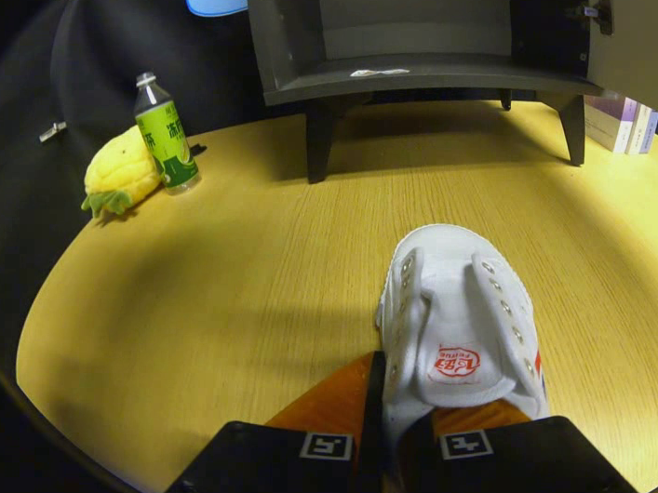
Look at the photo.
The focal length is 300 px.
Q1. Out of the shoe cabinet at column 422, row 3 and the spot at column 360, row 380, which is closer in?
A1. That's the spot at column 360, row 380.

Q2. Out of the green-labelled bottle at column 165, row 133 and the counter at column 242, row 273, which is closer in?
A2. That's the counter.

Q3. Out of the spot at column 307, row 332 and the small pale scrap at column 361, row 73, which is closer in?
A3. That's the spot at column 307, row 332.

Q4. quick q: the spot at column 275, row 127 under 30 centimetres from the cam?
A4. No.

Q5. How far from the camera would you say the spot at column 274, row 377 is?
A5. About 7.4 inches from the camera.

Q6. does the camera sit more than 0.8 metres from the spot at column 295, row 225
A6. No.

